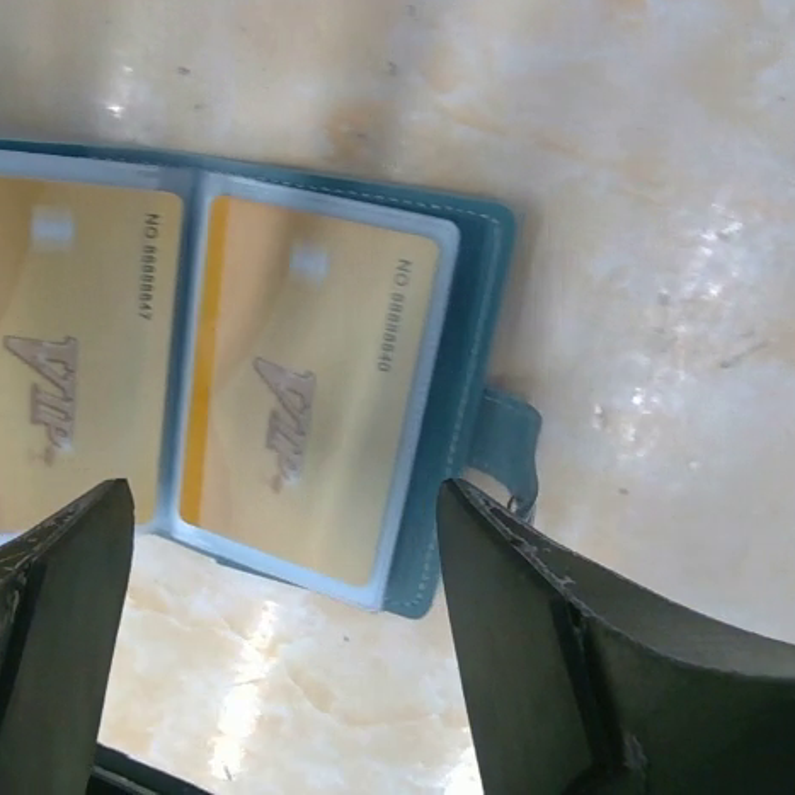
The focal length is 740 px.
Prompt: Which direction, right or left, gets the gold credit card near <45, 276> over to the card holder near <245, 487>?
Response: right

Prompt: Answer down or up: on screen, which way is the gold credit card from the card holder near <245, 487>?
Response: up

Prompt: Determine whether a 60 millimeters forward translation of the gripper leaves the fingertips short of the point level with the gold credit card.
Response: no

Prompt: Does a forward move of 8 millimeters leave the gripper's fingertips short of the card holder near <245, 487>?
Response: yes

